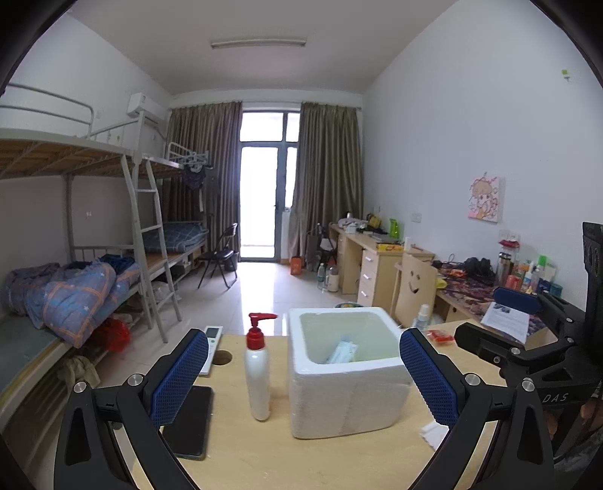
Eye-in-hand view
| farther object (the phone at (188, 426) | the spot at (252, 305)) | the spot at (252, 305) |
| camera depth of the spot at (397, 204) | 2.50 meters |
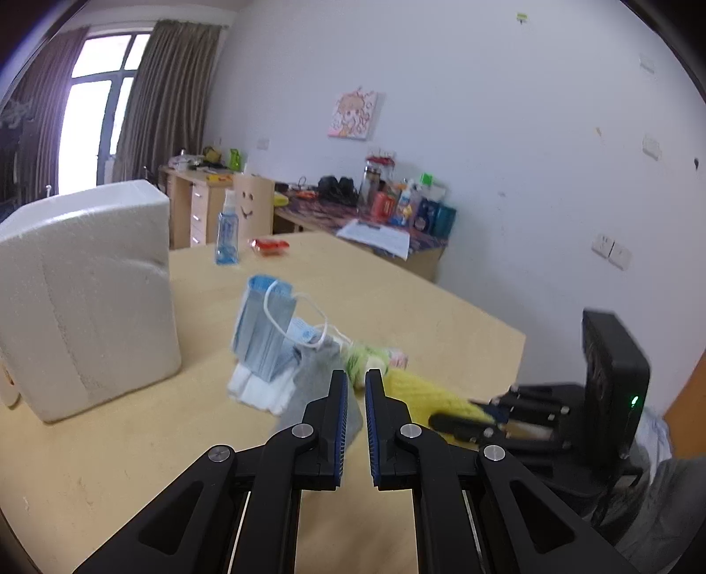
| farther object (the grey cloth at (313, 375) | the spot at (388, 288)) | the spot at (388, 288) |
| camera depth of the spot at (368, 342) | 0.34 meters |
